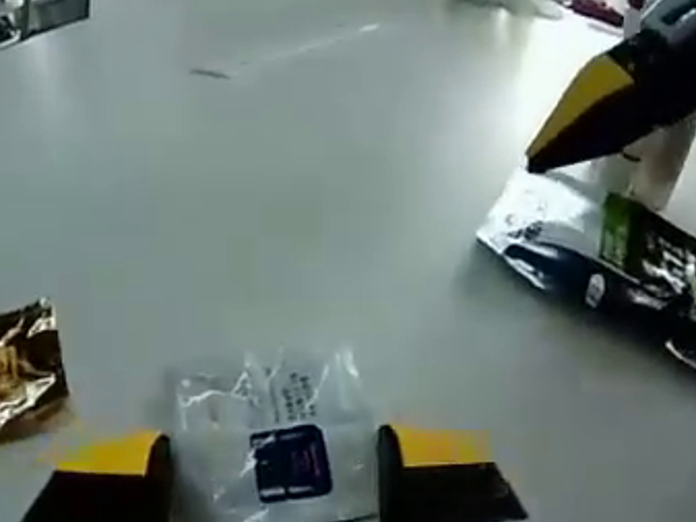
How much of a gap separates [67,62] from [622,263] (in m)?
0.606

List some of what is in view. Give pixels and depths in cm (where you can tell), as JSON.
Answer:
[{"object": "dark pouch", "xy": [622, 269], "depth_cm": 19.3}, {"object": "white table", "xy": [281, 128], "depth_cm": 28.3}, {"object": "small white carton", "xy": [663, 139]}, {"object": "clear sachet", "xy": [273, 448]}]

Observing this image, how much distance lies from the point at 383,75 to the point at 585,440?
34.8 centimetres

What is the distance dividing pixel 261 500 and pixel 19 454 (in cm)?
8.3

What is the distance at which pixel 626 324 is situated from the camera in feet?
0.556

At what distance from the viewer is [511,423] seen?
0.136 metres

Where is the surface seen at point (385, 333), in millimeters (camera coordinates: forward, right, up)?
(162, 14, -27)

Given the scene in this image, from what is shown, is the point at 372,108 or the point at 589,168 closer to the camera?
the point at 589,168

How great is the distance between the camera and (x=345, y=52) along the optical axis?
1.424 feet

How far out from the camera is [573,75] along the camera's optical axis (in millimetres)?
472

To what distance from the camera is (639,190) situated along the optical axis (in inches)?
9.23

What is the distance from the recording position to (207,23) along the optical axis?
1.808 feet

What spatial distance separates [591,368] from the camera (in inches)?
6.03

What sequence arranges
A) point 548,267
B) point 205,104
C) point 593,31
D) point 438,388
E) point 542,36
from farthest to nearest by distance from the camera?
point 593,31 → point 542,36 → point 205,104 → point 548,267 → point 438,388

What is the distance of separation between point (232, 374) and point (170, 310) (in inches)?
1.59

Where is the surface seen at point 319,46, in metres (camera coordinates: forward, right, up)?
(0.453, -0.026, 0.243)

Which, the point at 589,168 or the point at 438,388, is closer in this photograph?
the point at 438,388

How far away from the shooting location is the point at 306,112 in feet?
1.005
